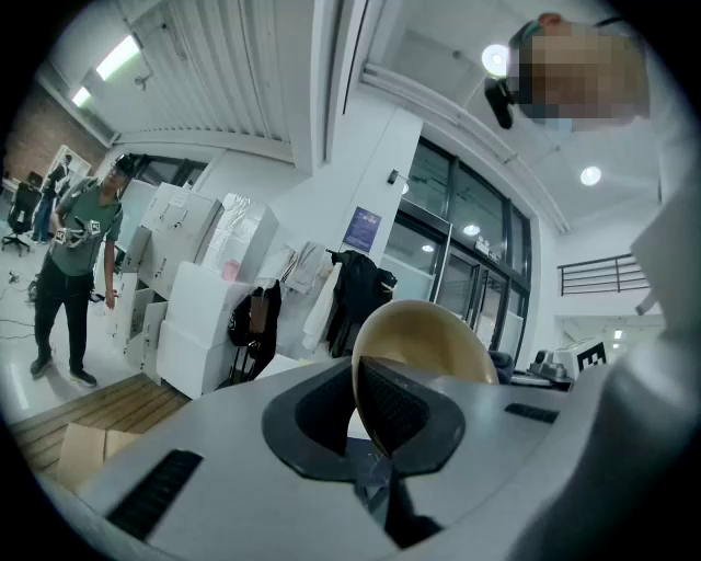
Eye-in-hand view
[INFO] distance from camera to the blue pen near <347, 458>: not found
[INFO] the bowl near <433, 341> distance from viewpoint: 0.13 m
